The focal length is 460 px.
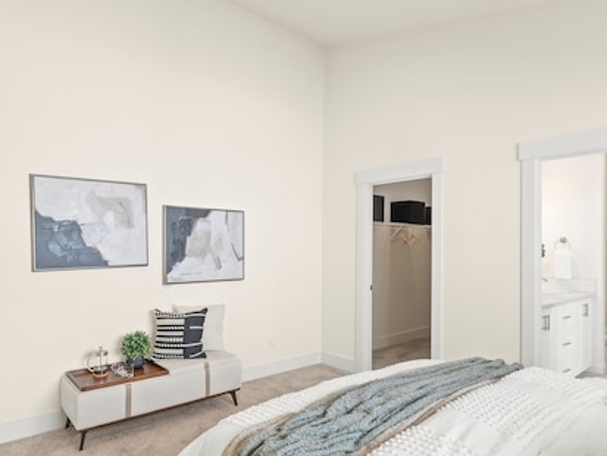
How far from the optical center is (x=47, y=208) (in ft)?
10.3

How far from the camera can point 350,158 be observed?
4968mm

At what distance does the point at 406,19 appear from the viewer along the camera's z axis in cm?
436

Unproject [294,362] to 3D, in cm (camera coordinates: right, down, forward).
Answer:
(-10, 142, 484)

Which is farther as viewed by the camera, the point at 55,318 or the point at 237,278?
the point at 237,278

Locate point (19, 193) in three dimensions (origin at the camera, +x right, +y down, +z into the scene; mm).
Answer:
(-1938, -235, 3032)

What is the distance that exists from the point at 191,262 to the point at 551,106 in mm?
3194

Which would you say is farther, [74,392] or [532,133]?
[532,133]

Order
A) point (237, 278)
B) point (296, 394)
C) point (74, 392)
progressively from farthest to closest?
point (237, 278)
point (74, 392)
point (296, 394)

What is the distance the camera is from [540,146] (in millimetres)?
3783

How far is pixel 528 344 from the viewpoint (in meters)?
3.82

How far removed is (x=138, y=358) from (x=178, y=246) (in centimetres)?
100

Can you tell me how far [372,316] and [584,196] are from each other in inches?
99.7

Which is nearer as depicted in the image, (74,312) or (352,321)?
(74,312)

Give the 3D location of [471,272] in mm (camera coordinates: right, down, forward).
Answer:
(1457, 395, 4137)

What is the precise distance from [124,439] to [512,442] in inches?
98.8

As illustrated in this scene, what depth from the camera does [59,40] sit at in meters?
3.25

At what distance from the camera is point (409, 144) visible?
14.9 ft

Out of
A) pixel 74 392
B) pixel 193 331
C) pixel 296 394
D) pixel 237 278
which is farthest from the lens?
pixel 237 278

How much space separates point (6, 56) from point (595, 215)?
5.40 meters

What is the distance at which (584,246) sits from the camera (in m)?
4.98

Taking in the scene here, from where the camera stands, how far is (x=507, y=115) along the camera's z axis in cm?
398

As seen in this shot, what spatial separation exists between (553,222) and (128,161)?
14.5 feet
